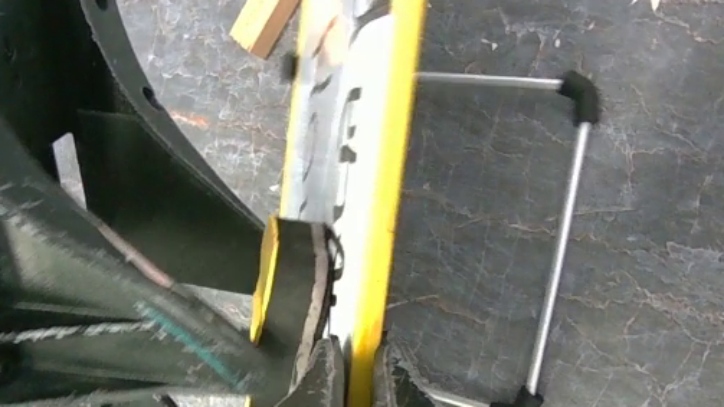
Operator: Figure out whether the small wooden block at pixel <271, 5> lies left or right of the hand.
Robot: Left.
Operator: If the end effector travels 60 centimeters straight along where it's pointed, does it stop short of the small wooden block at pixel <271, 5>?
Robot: No.
